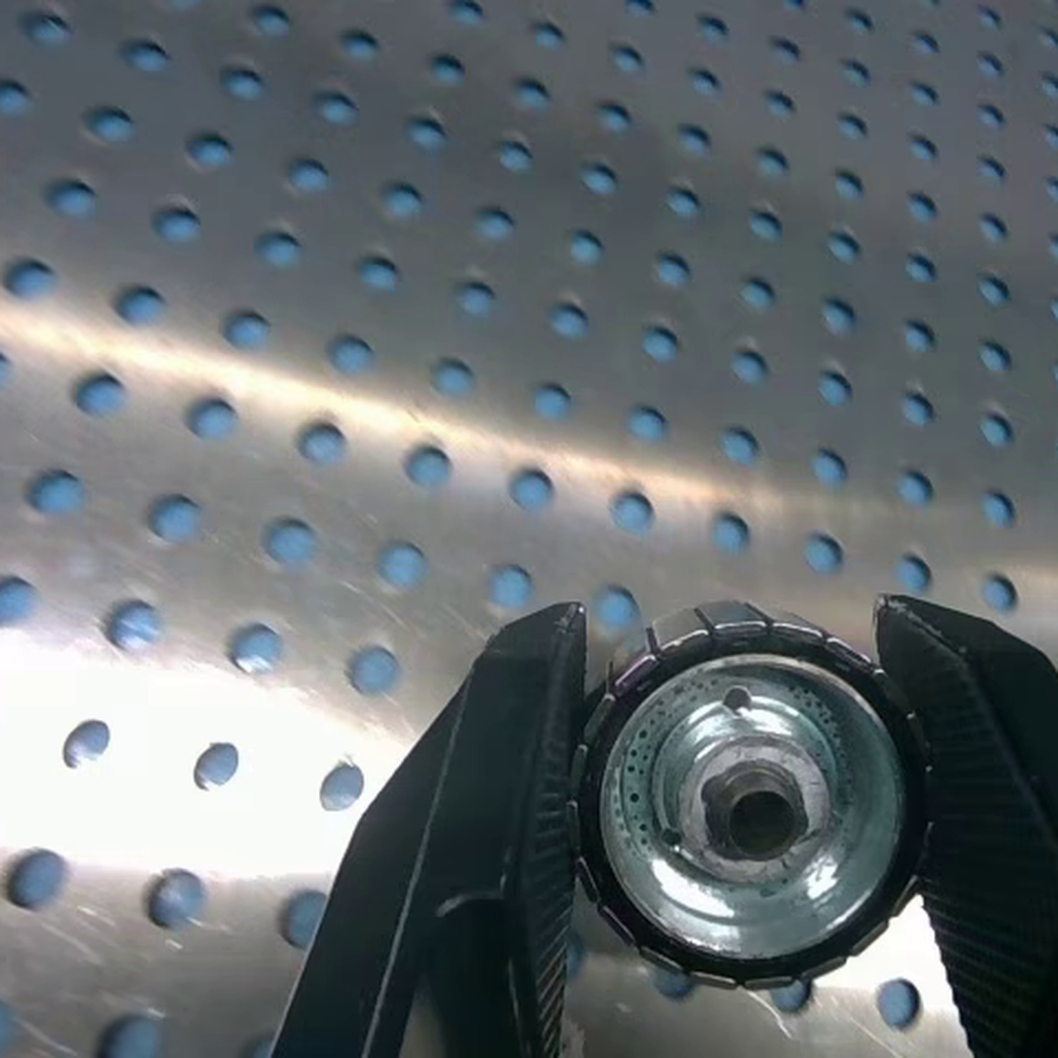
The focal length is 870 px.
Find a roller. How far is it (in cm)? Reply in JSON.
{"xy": [750, 790], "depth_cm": 8.1}
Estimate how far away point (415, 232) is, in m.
0.157
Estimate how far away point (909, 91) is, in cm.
20.0
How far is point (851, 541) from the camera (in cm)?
15.9
